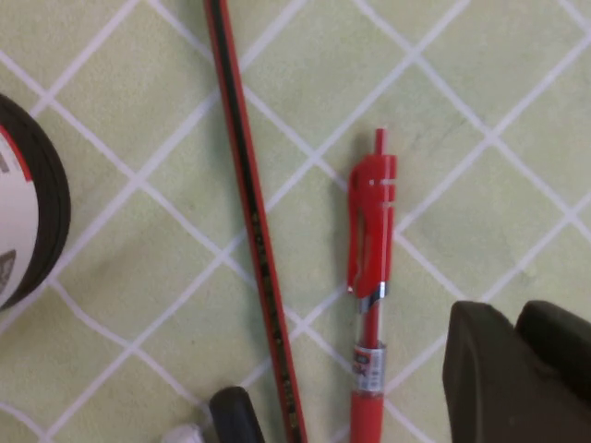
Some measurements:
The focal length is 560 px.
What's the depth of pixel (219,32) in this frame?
Depth: 176 mm.
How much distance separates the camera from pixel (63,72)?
Depth: 184 mm.
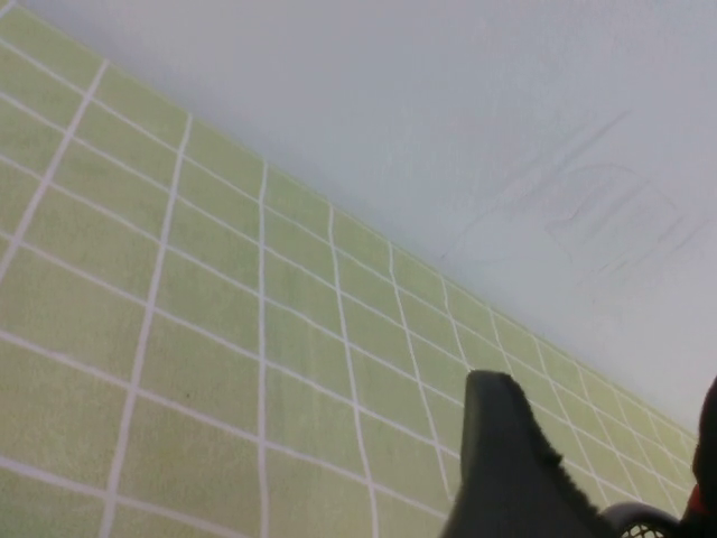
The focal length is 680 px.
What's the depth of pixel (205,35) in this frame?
Depth: 362 mm.
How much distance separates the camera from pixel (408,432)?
Depth: 300 mm.
